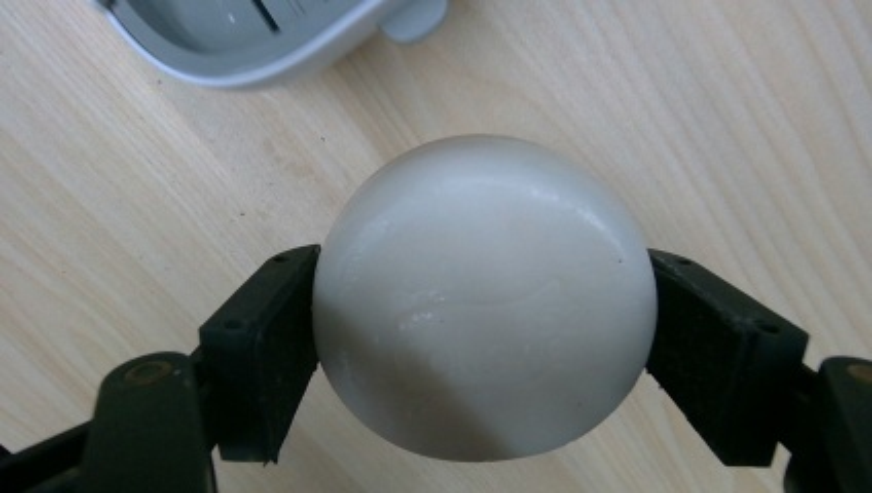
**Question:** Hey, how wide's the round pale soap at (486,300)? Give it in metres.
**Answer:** 0.061

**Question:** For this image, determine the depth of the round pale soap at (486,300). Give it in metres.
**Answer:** 0.075

